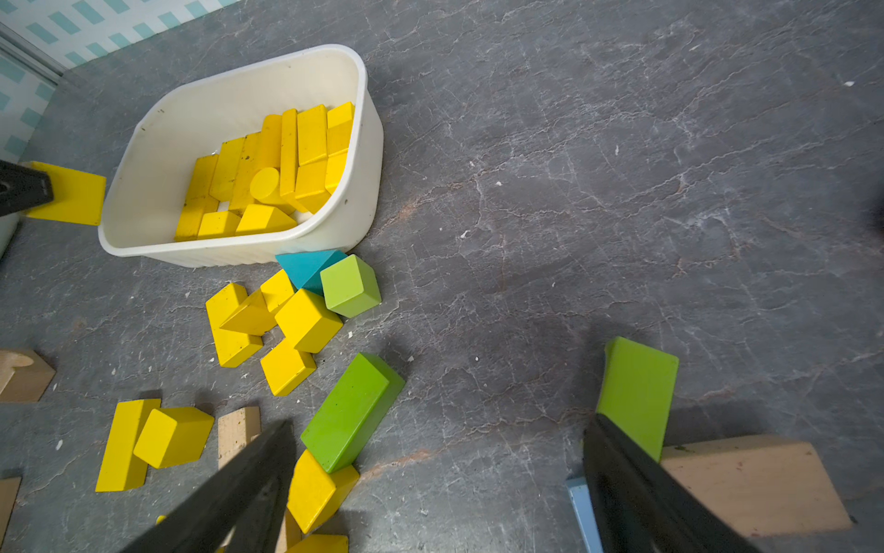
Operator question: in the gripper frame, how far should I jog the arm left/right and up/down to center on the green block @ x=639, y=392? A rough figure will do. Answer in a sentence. Aligning the claw with the green block @ x=639, y=392 in the gripper's own frame takes 10 cm to the right and 3 cm down.
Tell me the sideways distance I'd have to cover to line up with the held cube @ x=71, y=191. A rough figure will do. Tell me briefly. Roughly 26 cm to the left.
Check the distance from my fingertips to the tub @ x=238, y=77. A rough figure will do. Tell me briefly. 34 cm in a straight line.
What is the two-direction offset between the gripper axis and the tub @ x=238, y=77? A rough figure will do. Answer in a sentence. To line the gripper up with the tub @ x=238, y=77 in its own frame, it should move 18 cm to the left and 11 cm up.
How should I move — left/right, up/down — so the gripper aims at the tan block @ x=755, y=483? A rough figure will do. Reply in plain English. 14 cm to the right and 5 cm down in the tool frame.
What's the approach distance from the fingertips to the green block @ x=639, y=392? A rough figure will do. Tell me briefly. About 5 cm.
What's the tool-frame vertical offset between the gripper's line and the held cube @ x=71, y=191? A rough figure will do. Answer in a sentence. Offset is 3 cm up.
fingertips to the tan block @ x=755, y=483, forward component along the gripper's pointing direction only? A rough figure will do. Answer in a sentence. It's 2 cm.
